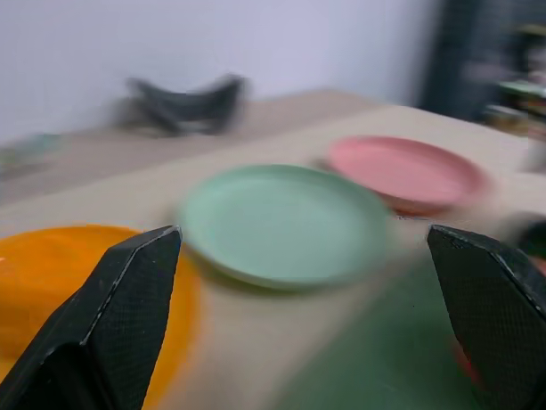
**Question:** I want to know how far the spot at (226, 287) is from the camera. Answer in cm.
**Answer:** ~26.4 cm.

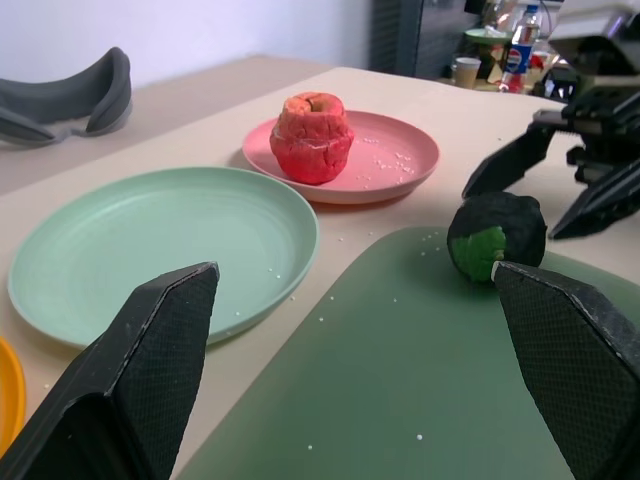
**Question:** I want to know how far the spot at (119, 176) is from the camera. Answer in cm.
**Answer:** ~37.0 cm.

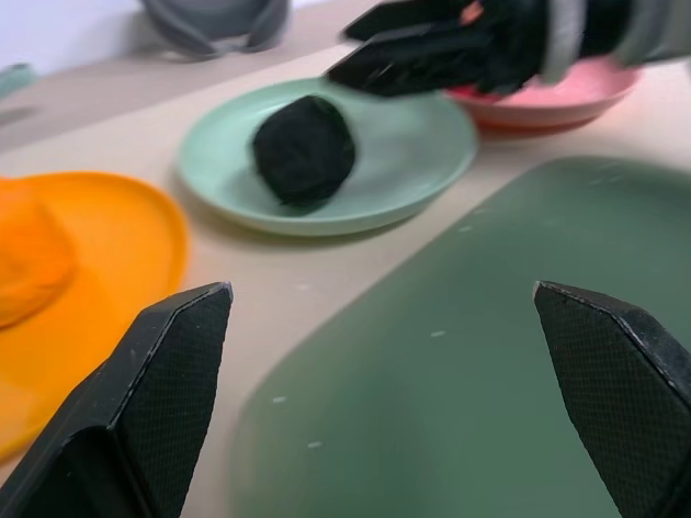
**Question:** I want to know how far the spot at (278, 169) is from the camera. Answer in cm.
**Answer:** ~23.9 cm.

